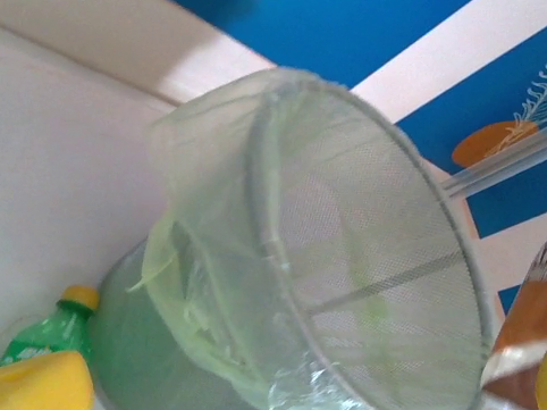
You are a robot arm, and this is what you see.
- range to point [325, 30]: 569 millimeters
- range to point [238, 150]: 248 millimeters
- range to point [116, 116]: 563 millimeters
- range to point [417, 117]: 739 millimeters
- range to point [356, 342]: 441 millimeters
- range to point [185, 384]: 325 millimeters
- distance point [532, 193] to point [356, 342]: 584 millimeters
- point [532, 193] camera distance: 820 millimeters
